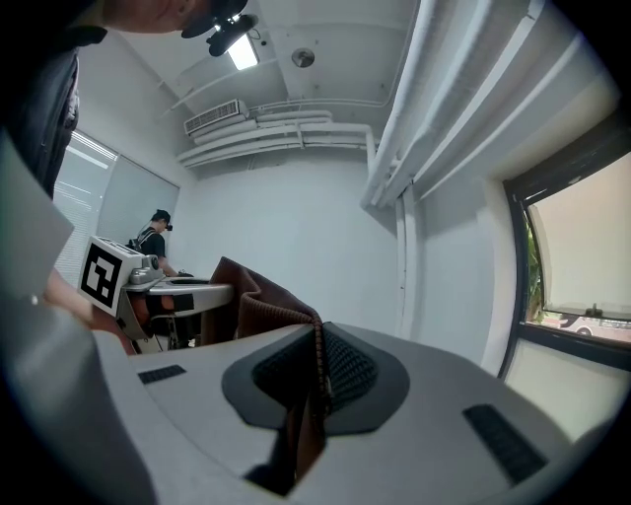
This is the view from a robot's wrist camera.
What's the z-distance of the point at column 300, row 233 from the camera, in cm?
178.2 centimeters.
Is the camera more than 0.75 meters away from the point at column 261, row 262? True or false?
True
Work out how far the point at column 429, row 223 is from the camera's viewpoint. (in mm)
The depth is 1172 millimeters.
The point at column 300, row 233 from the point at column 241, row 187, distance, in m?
I get 1.181 meters.
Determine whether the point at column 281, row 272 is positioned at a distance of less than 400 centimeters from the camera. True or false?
True
